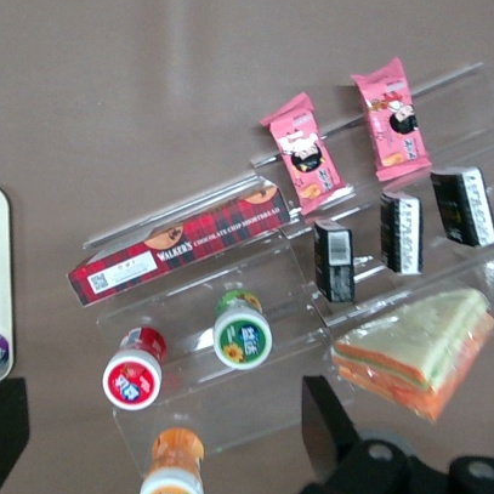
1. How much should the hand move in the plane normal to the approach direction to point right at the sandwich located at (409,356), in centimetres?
17.2 centimetres right, 7.8 centimetres down
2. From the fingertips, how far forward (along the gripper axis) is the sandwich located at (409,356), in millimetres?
198 millimetres
